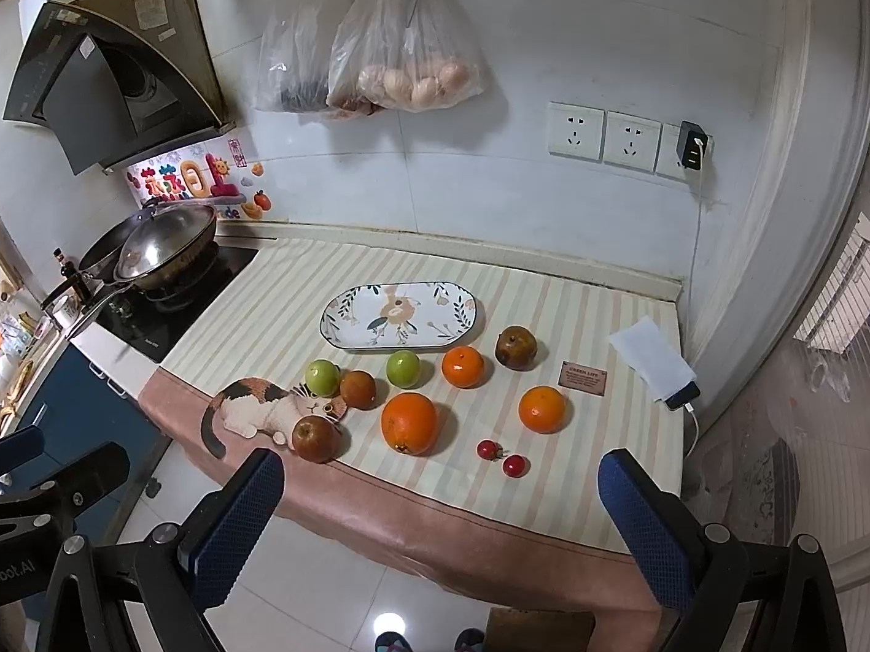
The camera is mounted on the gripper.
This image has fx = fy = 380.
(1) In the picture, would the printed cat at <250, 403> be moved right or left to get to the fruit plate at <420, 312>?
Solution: Right
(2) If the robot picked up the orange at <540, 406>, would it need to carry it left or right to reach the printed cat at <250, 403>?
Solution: Left
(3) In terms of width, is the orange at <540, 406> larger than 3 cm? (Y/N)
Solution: Y
